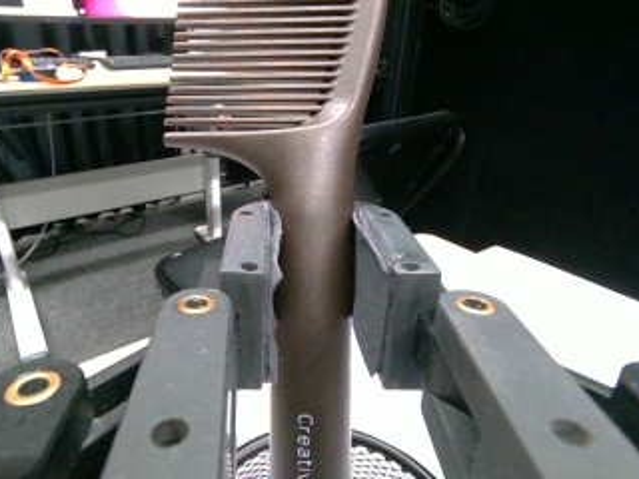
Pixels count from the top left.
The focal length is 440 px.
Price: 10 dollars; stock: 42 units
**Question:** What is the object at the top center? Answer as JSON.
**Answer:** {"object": "comb"}

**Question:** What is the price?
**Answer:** The price is 10 dollars.

**Question:** I'd like the distance from the camera to the spot at (x=484, y=52).
**Answer:** The camera is 1.182 m from the spot at (x=484, y=52).

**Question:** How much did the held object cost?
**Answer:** I can't tell from the photo how much it cost.

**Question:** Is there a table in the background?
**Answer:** Yes, there is a table in the background on the left.

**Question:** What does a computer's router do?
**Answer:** A router forwards data between networks, such as a home network and the internet.

